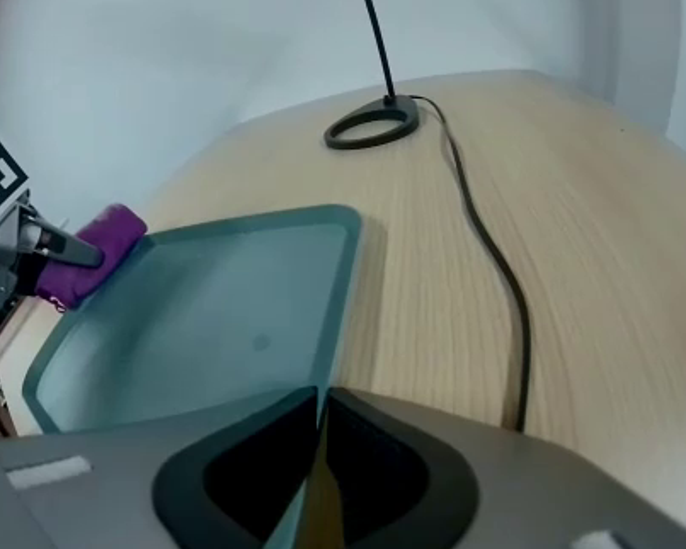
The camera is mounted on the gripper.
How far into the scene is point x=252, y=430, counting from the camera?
about 2.6 inches
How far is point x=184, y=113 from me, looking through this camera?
about 29.7 inches
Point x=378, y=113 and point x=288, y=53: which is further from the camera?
point x=288, y=53
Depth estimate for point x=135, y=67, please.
about 24.5 inches
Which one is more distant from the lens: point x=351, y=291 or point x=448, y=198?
point x=448, y=198
